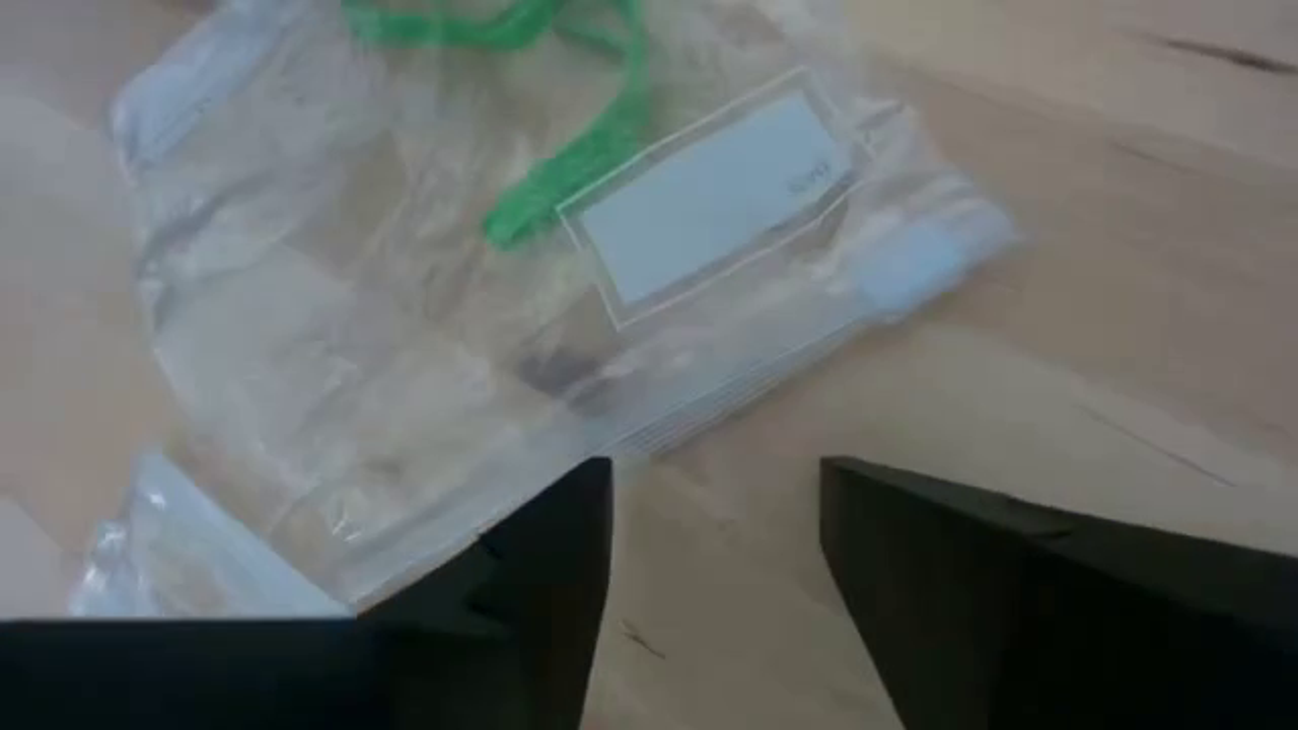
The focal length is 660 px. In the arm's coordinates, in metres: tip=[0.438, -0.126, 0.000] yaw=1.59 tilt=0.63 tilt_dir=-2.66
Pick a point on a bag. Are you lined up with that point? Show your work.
Bag: pixel (520, 232)
Spot straight below the gripper: (719, 481)
Gap right in the picture ≈ -0.039 m
Gap up in the picture ≈ 0.049 m
Picture right, in the arm's axes = (cos(yaw), sin(yaw)) = (cos(1.59), sin(1.59)) = (-0.019, 1.000)
Picture up, in the arm's axes = (-sin(yaw), cos(yaw)) = (-1.000, -0.019)
Move = gap right × picture right + gap up × picture up = -0.039 × (-0.019, 1.000) + 0.049 × (-1.000, -0.019) = (-0.048, -0.040) m
New position = tip + move = (0.438, -0.126) + (-0.048, -0.040) = (0.390, -0.166) m
Length of the move = √((-0.048)² + (-0.040)²) = 0.062 m
Lined up (within 0.02 m)? 0.062 ≥ 0.02, so no
